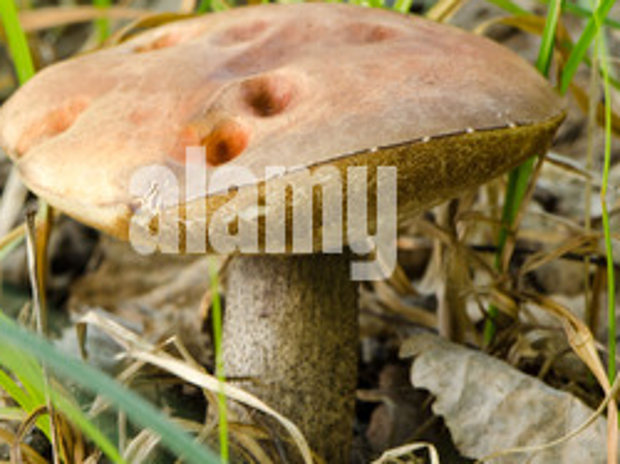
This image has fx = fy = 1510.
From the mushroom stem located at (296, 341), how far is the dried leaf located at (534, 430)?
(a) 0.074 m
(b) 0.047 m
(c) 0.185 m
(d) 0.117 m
b
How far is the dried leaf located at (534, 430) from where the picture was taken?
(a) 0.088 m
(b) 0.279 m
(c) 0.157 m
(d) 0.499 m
b
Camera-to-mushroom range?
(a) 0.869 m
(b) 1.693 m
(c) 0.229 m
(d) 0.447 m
c
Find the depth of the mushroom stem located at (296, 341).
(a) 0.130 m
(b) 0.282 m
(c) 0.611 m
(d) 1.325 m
b
